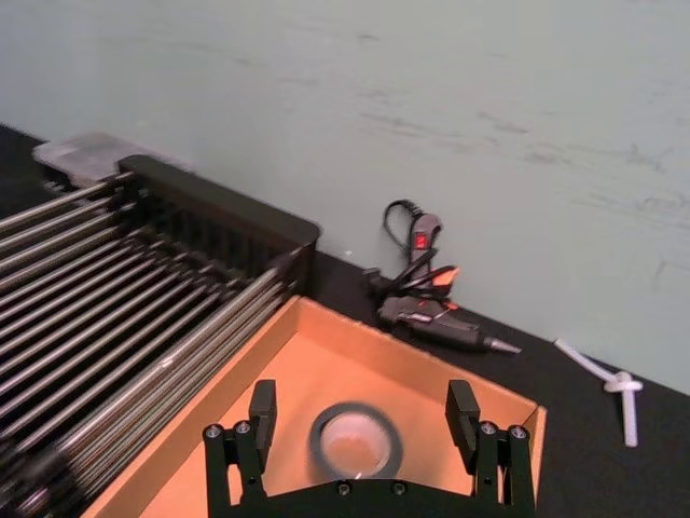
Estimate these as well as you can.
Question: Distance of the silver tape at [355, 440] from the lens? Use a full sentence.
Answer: By my estimate, the silver tape at [355, 440] is 29.1 cm from the camera.

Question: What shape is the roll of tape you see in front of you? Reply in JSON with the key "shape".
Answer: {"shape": "ring"}

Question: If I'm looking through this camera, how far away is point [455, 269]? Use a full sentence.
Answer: The camera depth at point [455, 269] is 37.6 cm.

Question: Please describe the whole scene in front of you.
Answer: I see a dark surface against a pale, scuffed wall, with an open orange-brown box holding a roll of tape between my gripper's fingers. To the left is a rack of parallel metal rods with a black end piece. Behind the box is a dark tool with a pointed metal tip and a cord, and a knotted white strip lies to the right.

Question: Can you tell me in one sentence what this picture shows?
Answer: A black gripper is held over an open orange-brown box with a roll of tape in it, on a dark surface beside a rack of metal rods and a pale wall.

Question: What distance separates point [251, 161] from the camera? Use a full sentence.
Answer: The camera's distance to point [251, 161] comes out to 45.6 cm.

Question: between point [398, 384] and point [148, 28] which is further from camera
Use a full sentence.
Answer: As for point [398, 384] and point [148, 28], the farther away is point [148, 28].

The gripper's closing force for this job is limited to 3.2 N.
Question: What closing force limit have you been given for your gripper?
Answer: My gripper's closing force is limited to 3.2 N.

